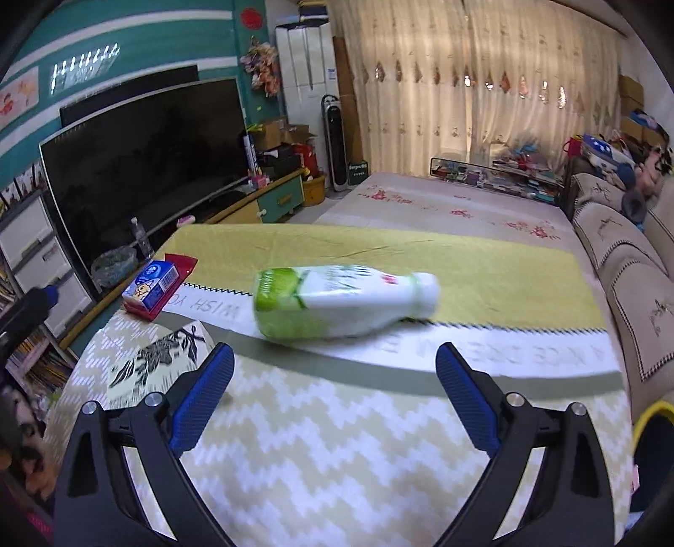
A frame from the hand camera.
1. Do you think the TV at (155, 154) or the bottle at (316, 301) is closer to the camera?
The bottle sits closer.
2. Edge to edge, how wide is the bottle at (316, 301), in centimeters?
5.9 centimeters, roughly.
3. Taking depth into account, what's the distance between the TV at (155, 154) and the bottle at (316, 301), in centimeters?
Close to 166.9 centimeters.
